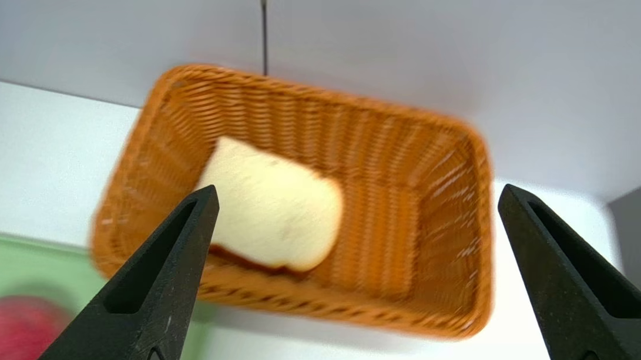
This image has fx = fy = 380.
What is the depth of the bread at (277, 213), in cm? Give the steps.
Physical span ≈ 13.3 cm
Opposite edges: (199, 181), (336, 238)
Span in pixels = √((336 − 199)² + (238 − 181)²) = 148 px
Distance from the camera = focal length × physical span / span in pixels = 380 × 13.3 / 148 = 34.1 cm
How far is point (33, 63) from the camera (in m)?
0.371
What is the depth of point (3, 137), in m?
0.377
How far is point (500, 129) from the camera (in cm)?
36.0
